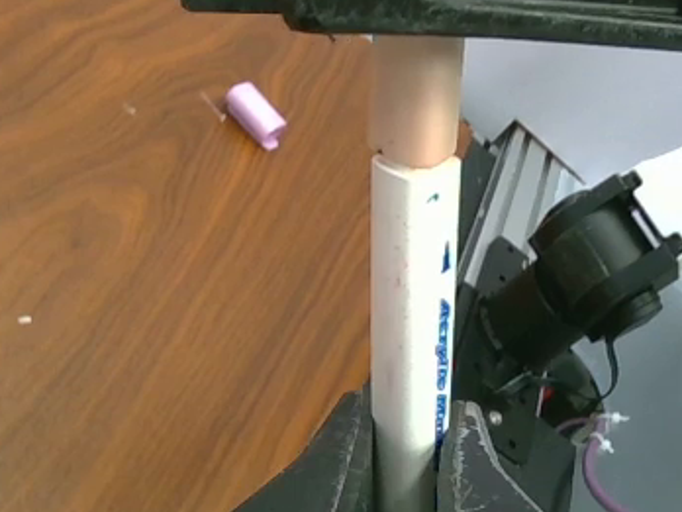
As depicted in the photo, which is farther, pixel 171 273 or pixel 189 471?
pixel 171 273

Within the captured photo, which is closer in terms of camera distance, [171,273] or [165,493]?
[165,493]

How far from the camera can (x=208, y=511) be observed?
1.170 ft

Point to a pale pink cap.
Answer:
(412, 104)

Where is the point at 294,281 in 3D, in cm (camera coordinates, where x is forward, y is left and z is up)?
(47.3, 2.7, -1.6)

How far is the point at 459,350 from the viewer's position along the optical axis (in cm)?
50.6

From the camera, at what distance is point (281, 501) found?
0.306ft

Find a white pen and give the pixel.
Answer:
(412,303)

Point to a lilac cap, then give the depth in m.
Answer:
(255, 116), 0.519 m

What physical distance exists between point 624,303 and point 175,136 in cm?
29.0

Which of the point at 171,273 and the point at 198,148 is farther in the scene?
the point at 198,148

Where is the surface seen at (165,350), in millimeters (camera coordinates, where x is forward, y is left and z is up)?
(396, 86, -47)

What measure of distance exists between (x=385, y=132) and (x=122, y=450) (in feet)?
0.951

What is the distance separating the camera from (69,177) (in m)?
0.426

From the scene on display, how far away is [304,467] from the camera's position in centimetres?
10.4

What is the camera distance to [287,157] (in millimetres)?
536

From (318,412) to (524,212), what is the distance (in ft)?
1.087

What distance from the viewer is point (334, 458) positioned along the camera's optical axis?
0.108 metres

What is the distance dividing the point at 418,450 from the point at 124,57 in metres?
0.439

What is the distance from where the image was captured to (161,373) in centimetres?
38.7
